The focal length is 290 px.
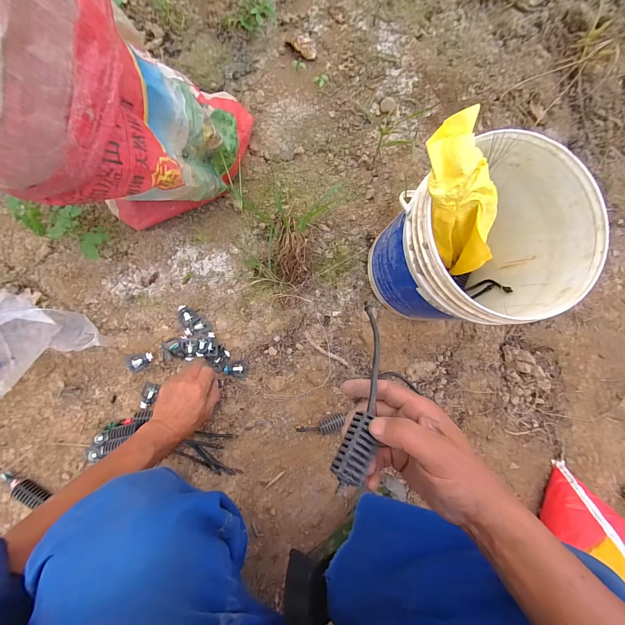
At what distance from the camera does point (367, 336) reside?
615mm

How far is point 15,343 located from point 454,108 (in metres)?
1.02

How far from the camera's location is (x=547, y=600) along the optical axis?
0.21m

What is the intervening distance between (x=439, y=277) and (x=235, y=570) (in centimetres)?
40.3

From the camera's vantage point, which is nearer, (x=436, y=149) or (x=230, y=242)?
(x=436, y=149)

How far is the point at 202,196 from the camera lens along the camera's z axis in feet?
1.72

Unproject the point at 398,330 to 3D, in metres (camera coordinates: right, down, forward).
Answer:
(0.186, 0.039, 0.630)

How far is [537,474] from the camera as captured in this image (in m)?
0.65

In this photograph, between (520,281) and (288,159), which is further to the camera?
(288,159)

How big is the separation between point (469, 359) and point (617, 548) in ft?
1.27

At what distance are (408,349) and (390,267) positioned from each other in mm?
234

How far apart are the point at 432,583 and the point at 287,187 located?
0.69 meters

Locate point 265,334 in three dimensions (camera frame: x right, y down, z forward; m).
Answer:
(-0.099, 0.048, 0.619)

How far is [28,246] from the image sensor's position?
0.56 m

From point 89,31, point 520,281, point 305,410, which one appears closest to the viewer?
point 89,31

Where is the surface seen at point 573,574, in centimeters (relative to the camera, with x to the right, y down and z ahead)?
(18.8, 18.8, 20.9)

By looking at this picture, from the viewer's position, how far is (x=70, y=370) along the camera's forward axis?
1.836 ft

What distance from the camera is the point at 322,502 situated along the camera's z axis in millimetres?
583

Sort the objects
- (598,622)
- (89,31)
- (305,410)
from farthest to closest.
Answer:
1. (305,410)
2. (89,31)
3. (598,622)

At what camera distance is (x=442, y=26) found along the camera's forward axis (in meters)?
0.69

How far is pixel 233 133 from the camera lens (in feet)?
1.81

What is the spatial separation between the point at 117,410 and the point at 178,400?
0.20 m

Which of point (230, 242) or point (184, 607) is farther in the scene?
point (230, 242)
